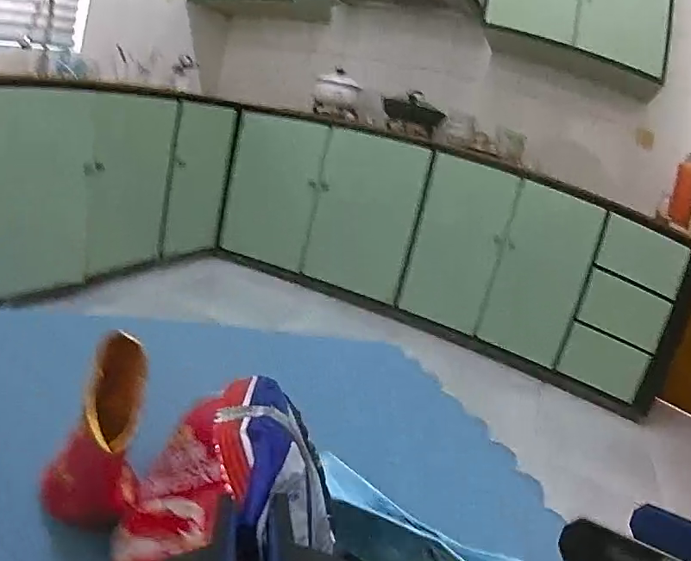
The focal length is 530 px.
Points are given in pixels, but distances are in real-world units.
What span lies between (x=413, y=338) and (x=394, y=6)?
1.755 metres

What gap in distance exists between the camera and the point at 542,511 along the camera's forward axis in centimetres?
31.3

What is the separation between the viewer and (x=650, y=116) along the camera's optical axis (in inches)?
86.79

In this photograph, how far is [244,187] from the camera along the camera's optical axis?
2471mm

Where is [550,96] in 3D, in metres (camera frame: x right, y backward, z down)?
(1.029, -2.383, -0.938)

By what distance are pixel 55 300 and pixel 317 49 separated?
1955 millimetres

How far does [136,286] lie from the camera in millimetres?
1997

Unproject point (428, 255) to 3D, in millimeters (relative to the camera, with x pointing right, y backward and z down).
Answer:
(344, -2190, -109)

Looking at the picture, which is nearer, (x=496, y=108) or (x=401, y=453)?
(x=401, y=453)

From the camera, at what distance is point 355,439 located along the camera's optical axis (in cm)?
35.2

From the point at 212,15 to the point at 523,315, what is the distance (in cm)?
231.5

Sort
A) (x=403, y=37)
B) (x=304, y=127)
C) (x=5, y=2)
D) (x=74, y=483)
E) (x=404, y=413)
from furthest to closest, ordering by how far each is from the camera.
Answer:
(x=403, y=37), (x=304, y=127), (x=5, y=2), (x=404, y=413), (x=74, y=483)

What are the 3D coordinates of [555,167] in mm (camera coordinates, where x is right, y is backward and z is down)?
(1040, -2435, -584)

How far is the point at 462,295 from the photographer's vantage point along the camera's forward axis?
2162mm

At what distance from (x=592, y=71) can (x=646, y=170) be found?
54.4 cm

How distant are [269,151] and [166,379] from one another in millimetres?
2142

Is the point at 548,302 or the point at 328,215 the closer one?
the point at 548,302

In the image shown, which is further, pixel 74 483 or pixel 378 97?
pixel 378 97

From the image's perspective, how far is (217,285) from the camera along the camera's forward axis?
2220 millimetres

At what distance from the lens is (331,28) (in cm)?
273.3

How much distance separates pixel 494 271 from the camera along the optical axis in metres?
2.095

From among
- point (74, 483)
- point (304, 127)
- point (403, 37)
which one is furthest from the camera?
point (403, 37)

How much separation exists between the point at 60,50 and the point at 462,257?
6.280 ft
